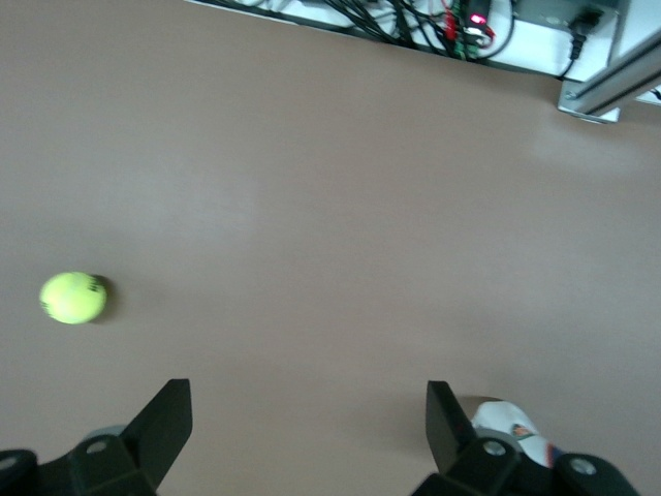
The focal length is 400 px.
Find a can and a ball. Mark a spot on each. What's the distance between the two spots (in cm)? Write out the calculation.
Can: pixel (509, 426), depth ≈ 48.1 cm
Ball: pixel (71, 298), depth ≈ 50.4 cm
Offset across the image ≈ 56.6 cm
Depth offset = 50.4 − 48.1 = 2.3 cm
Distance = √(offset across the image² + depth offset²) = √(56.6² + 2.3²) = 56.6 cm
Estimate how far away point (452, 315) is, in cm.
55.0
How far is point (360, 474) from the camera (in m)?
0.552
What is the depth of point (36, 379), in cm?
56.2
